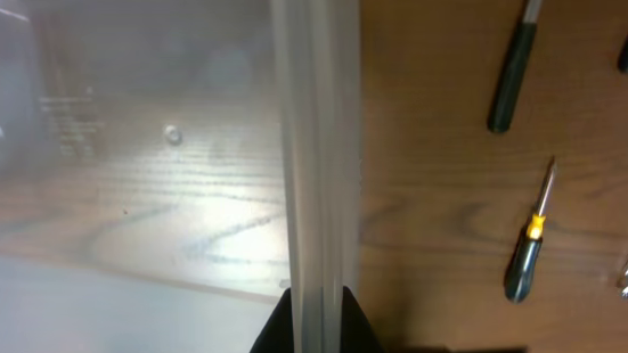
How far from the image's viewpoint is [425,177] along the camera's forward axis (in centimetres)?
31.6

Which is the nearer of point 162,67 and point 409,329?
point 162,67

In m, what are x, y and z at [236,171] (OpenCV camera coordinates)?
(-0.062, -0.004, 0.295)

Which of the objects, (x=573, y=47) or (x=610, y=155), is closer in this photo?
(x=573, y=47)

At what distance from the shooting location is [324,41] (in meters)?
0.258

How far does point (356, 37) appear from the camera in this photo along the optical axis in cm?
26.1

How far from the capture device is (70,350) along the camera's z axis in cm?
35.8

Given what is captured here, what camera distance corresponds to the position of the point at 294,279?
1.138ft

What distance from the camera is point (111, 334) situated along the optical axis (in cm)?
35.5

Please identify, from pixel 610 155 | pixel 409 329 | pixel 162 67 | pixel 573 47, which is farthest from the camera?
pixel 409 329

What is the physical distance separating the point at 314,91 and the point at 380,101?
5.2 cm

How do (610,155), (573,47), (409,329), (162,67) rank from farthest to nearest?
(409,329)
(610,155)
(573,47)
(162,67)

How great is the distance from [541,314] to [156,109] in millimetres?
444

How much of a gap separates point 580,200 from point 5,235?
0.505m

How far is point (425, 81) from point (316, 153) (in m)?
0.099

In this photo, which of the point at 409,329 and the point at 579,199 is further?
the point at 409,329

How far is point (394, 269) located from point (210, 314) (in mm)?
185

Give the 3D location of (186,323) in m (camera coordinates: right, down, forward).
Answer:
(-0.125, 0.145, 0.359)

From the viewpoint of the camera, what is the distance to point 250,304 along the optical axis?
1.169 feet

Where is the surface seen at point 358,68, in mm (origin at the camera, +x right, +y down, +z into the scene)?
(32, -78, 270)

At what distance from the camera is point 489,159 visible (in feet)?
1.036

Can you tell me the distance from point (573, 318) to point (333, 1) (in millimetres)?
433

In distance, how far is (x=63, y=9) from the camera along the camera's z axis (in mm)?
233
